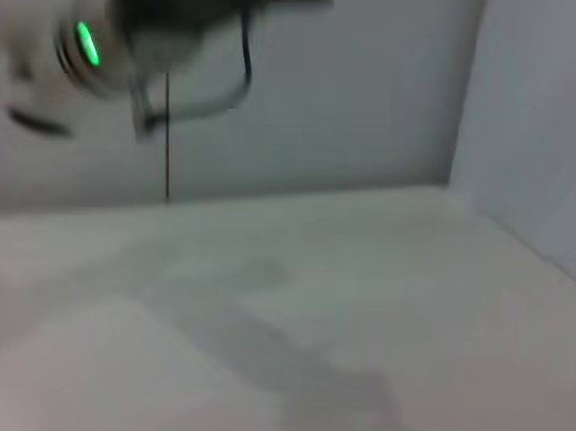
How distant is point (529,373) from point (103,408) (cm)? Format: JSON
Answer: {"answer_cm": 34.5}
Can you tell how far point (549,257) is from the camera (cm)? Format: JSON
Answer: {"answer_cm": 74.2}
point (529,151) further than 150 centimeters from cam
Format: JSON
Answer: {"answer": false}
Which one is closer to the lens, point (495,40) or point (544,359), in this image? Format: JSON
Answer: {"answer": "point (544,359)"}
What's the z-distance of point (103,408) from the camera (cm)? Format: JSON
Answer: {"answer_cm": 49.6}
Work out how far point (529,373) is from the camera's viewpoint. [cm] Format: JSON
Answer: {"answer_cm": 57.4}
How far is point (292,83) from me, looking through this camera (cm)? Format: JSON
Answer: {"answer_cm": 79.8}
